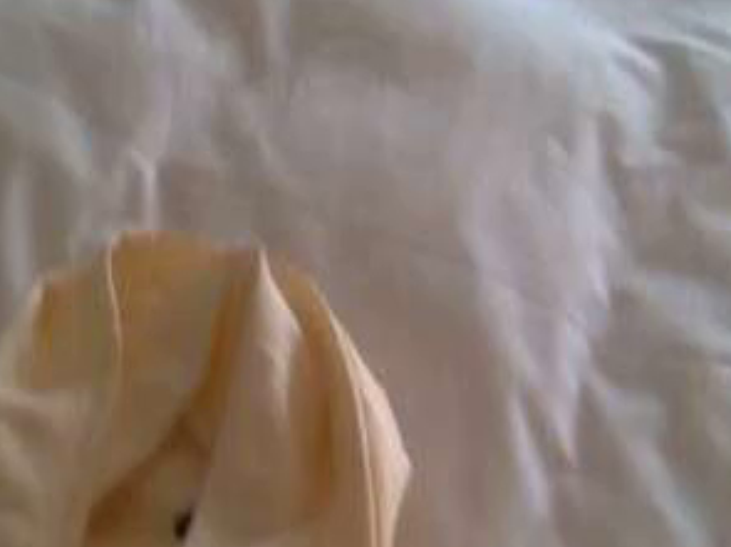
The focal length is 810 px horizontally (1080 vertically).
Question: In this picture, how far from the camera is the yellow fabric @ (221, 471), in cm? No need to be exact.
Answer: I'd say 36 cm.

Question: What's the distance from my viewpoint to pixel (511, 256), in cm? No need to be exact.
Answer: It's 47 cm away.

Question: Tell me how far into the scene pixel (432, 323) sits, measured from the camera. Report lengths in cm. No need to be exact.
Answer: Roughly 43 cm from the viewpoint.

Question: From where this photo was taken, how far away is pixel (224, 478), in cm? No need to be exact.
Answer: Close to 36 cm.

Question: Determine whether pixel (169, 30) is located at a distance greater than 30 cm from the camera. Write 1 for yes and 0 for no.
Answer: 1

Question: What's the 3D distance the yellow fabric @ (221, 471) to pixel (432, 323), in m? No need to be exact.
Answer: 0.13 m or so.

